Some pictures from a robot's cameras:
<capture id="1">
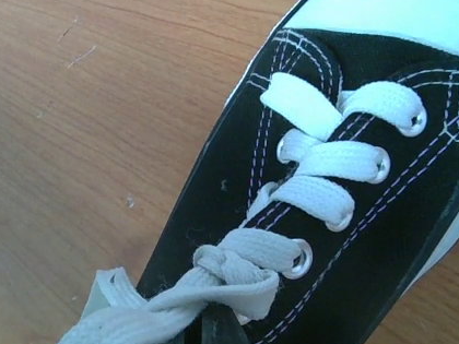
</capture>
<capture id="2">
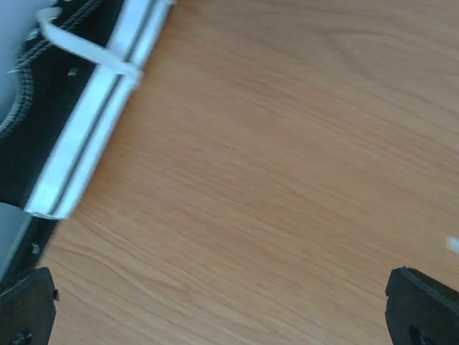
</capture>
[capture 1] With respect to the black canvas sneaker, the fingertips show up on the left side of the frame.
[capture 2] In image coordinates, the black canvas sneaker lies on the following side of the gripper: left.
